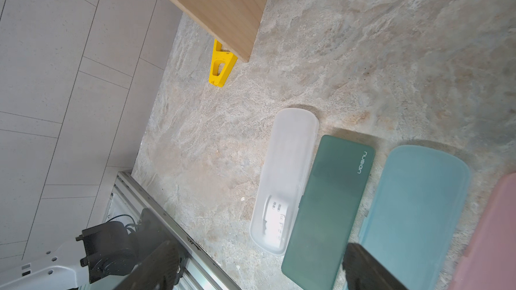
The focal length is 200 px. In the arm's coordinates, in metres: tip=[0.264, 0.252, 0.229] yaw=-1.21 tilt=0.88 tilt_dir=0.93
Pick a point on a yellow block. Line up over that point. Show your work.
Yellow block: at (220, 57)
Where the gripper would land: (344, 212)
Gap right in the picture: about -0.238 m
Gap up in the picture: about 0.297 m
Picture right, in the arm's axes = (cos(yaw), sin(yaw)) = (cos(-1.21), sin(-1.21)) = (0.353, -0.936)
Picture up, in the arm's axes = (-sin(yaw), cos(yaw)) = (0.936, 0.353)
Move = gap right * picture right + gap up * picture up = -0.238 * (0.353, -0.936) + 0.297 * (0.936, 0.353) = (0.194, 0.328) m
Goal = tip + move = (0.264, 0.252) + (0.194, 0.328) = (0.458, 0.580) m
Length of the move = sqrt(0.194^2 + 0.328^2) = 0.381 m
Already lined up (within 0.02 m)? 0.381 >= 0.02, so no
